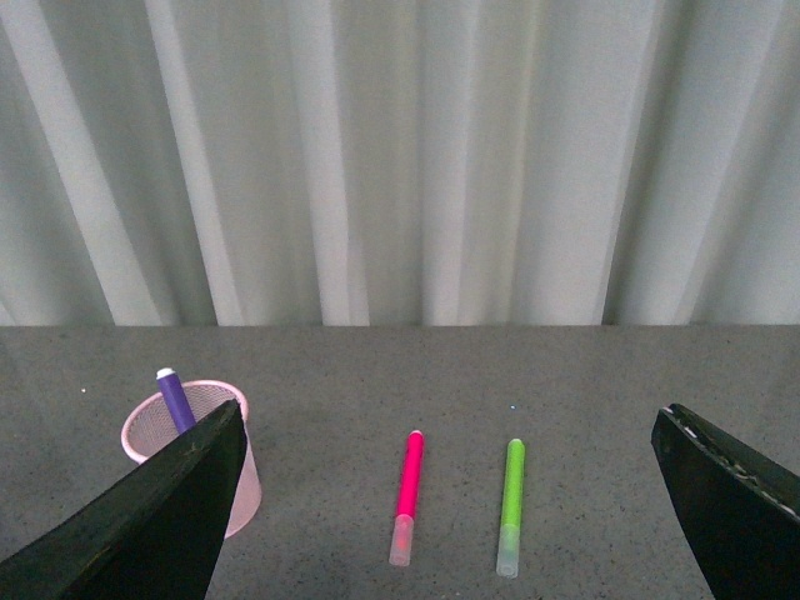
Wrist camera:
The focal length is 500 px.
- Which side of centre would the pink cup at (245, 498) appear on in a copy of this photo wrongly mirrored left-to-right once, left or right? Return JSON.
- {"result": "right"}
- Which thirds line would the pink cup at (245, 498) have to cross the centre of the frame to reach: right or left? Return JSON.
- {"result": "right"}
